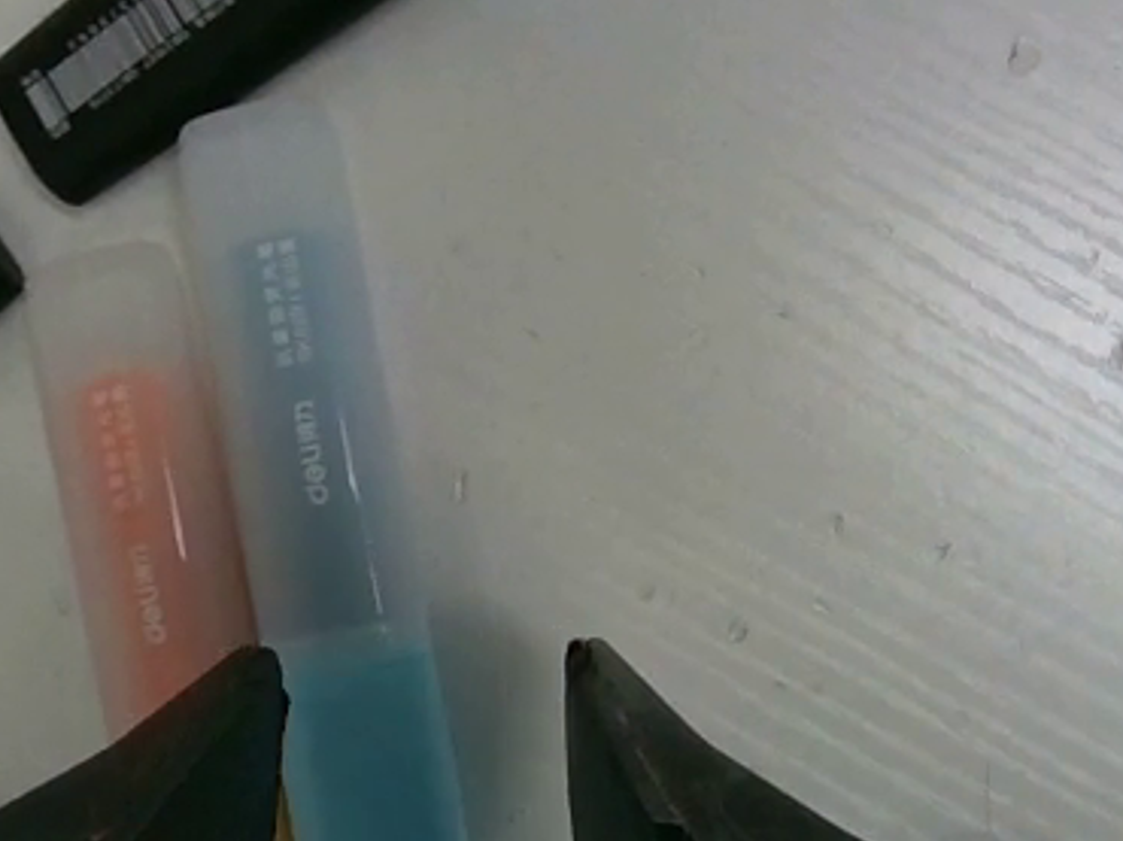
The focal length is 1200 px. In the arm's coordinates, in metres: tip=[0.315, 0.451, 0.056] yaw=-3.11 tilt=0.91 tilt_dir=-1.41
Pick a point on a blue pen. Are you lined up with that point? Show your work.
Blue pen: pixel (320, 535)
Spot straight below the gripper: (443, 660)
Offset right in the image: about -0.015 m
Offset up in the image: about 0.017 m
Image right, in the arm's axes = (cos(yaw), sin(yaw)) = (cos(-3.11), sin(-3.11)) = (-1.000, -0.032)
Image up, in the arm's axes = (-sin(yaw), cos(yaw)) = (0.032, -1.000)
Move = offset right * image right + offset up * image up = -0.015 * (-1.000, -0.032) + 0.017 * (0.032, -1.000) = (0.016, -0.017) m
Target = tip + move = (0.315, 0.451) + (0.016, -0.017) = (0.331, 0.434) m
Distance to move = sqrt(0.016^2 + (-0.017)^2) = 0.023 m
Lined up (within 0.02 m)? 0.023 >= 0.02, so no
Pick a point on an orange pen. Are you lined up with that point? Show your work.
Orange pen: pixel (132, 508)
Spot straight below the gripper: (443, 660)
Offset right in the image: about -0.043 m
Offset up in the image: about 0.021 m
Image right, in the arm's axes = (cos(yaw), sin(yaw)) = (cos(-3.11), sin(-3.11)) = (-1.000, -0.032)
Image up, in the arm's axes = (-sin(yaw), cos(yaw)) = (0.032, -1.000)
Move = offset right * image right + offset up * image up = -0.043 * (-1.000, -0.032) + 0.021 * (0.032, -1.000) = (0.044, -0.020) m
Target = tip + move = (0.315, 0.451) + (0.044, -0.020) = (0.359, 0.431) m
Distance to move = sqrt(0.044^2 + (-0.020)^2) = 0.048 m
Lined up (within 0.02 m)? 0.048 >= 0.02, so no
